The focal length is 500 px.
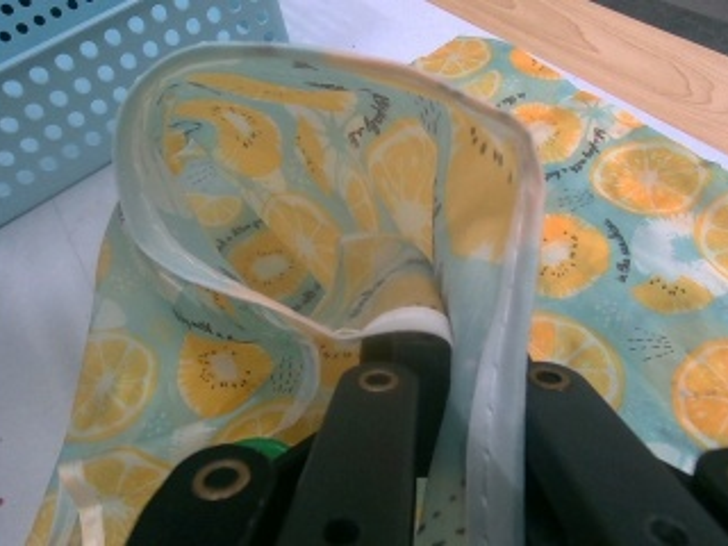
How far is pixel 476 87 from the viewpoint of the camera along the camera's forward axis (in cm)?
29.8

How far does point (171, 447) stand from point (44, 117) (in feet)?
0.69

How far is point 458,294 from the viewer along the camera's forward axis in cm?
9.1

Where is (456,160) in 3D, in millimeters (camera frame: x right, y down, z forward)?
(20, -25, 109)

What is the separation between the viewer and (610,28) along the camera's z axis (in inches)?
13.73

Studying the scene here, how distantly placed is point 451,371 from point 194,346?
171mm

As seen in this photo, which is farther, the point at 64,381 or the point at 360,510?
the point at 64,381

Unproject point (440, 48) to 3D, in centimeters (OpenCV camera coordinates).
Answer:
(5.1, -15.0, 32.8)

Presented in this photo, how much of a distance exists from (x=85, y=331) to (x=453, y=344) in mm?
239

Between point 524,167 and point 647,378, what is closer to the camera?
point 524,167

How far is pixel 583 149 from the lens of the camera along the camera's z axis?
0.852ft

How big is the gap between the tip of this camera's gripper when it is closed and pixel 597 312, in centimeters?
13.1

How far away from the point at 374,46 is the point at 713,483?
1.162 ft

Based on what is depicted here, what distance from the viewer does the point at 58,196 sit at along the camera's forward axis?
327 millimetres

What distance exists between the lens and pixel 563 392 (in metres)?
0.07

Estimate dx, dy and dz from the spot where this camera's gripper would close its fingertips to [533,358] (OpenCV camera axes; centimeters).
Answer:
(5.7, 2.9, 9.2)

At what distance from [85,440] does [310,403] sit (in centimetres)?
10.3

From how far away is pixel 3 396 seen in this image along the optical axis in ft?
0.82

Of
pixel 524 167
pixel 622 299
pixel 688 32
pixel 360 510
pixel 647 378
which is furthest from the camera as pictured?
pixel 688 32

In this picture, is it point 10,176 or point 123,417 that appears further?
point 10,176

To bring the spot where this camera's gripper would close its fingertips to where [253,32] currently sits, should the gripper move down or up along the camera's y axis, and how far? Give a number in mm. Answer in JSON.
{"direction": "up", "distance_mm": 168}

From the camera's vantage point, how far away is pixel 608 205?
238 millimetres

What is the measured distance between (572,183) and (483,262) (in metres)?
0.19

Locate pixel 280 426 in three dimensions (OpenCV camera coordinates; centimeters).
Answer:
(-3.3, 6.1, 19.8)

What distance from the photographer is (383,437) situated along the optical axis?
0.06 m

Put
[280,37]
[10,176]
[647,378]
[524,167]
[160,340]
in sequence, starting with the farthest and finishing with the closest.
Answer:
[280,37], [10,176], [160,340], [647,378], [524,167]

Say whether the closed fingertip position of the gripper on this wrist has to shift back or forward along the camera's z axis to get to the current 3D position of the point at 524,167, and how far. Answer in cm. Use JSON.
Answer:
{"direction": "back", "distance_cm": 2.7}
